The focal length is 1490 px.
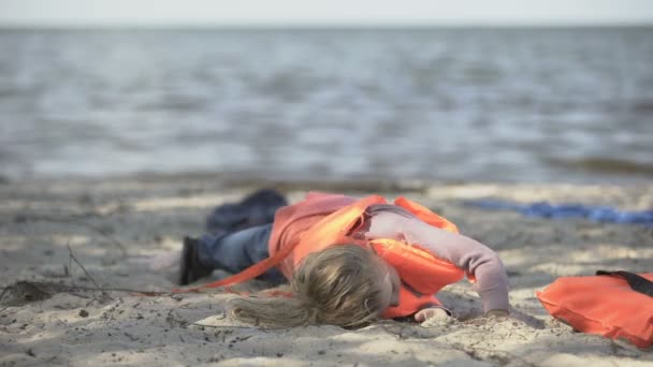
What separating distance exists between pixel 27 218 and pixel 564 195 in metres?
4.72

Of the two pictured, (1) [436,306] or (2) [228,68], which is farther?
(2) [228,68]

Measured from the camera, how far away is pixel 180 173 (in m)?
15.5

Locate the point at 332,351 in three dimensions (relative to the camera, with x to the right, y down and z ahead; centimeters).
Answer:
(2, 53, 471)

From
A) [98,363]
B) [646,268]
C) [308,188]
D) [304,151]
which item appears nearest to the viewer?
[98,363]

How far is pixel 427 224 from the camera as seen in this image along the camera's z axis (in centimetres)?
587

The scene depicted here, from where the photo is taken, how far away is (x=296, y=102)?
92.9ft

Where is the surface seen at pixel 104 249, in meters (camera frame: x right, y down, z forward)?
(-1.21, 0.36, 8.14)

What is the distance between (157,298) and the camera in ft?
19.4

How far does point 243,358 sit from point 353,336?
580mm

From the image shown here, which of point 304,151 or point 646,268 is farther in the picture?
point 304,151

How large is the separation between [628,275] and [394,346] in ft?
3.73

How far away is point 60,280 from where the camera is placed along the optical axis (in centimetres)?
671

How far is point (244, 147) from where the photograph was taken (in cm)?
1856

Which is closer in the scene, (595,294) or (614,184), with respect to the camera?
(595,294)

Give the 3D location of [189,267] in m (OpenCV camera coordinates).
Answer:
(-0.65, 0.40, 7.11)

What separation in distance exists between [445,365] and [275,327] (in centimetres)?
92

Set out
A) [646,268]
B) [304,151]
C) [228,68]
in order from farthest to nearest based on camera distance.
[228,68]
[304,151]
[646,268]

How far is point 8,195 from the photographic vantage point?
11.5m

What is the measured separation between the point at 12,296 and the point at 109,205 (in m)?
5.12

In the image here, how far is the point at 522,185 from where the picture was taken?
1375 centimetres

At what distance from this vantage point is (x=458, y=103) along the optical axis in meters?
27.5

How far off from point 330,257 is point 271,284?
167cm
